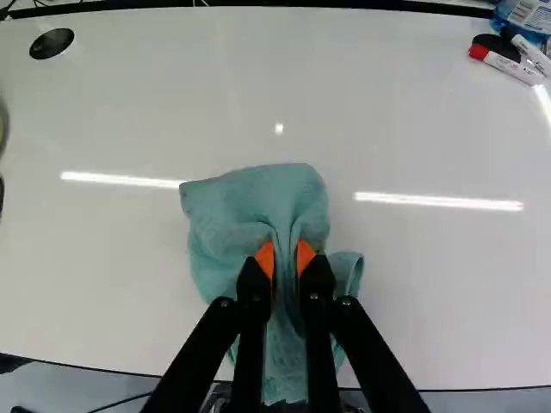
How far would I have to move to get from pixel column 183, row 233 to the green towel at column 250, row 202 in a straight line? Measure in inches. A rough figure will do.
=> 5 in
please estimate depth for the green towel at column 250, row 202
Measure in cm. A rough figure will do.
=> 16 cm
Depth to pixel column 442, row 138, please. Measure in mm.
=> 285 mm
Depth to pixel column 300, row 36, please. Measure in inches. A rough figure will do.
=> 14 in
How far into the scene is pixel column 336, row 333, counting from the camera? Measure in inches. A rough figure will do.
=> 4 in
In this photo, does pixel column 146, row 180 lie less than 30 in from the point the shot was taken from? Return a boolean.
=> true
